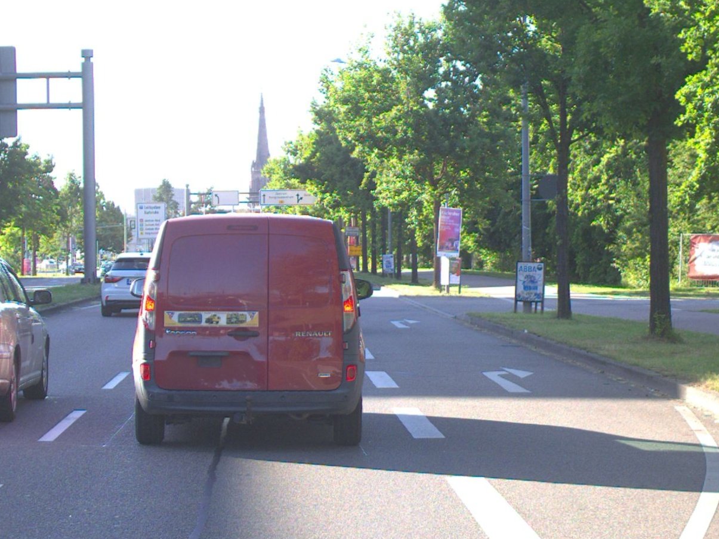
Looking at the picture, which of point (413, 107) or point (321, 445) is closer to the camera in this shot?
point (321, 445)

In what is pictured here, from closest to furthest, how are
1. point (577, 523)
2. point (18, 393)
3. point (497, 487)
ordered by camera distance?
1. point (577, 523)
2. point (497, 487)
3. point (18, 393)

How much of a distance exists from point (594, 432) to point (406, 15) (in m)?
53.3

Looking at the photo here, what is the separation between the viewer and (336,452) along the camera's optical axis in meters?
15.3

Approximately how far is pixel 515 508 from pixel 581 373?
13135mm

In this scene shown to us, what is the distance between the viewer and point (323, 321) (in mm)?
14706

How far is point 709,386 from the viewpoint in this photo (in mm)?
20764

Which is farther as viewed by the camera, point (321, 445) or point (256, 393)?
point (321, 445)

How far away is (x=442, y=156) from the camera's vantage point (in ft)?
219

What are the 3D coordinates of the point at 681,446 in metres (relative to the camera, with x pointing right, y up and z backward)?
(2.48, -1.36, -15.84)

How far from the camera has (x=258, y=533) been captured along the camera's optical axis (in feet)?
35.7

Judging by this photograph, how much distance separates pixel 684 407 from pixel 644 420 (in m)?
1.54

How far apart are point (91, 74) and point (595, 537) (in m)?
57.4

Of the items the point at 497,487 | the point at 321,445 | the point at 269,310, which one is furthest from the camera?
the point at 321,445

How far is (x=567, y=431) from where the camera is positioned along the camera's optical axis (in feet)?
55.8

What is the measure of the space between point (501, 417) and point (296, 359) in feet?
13.7

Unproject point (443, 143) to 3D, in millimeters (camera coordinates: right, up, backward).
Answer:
(2754, 4080, -66955)

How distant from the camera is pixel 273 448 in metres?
15.5

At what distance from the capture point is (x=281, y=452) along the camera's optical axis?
15.1m

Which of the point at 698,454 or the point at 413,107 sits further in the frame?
the point at 413,107

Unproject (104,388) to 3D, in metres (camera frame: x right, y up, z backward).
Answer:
(-2.71, -1.26, -21.65)

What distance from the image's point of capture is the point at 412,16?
70249 mm

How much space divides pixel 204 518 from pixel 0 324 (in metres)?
5.26
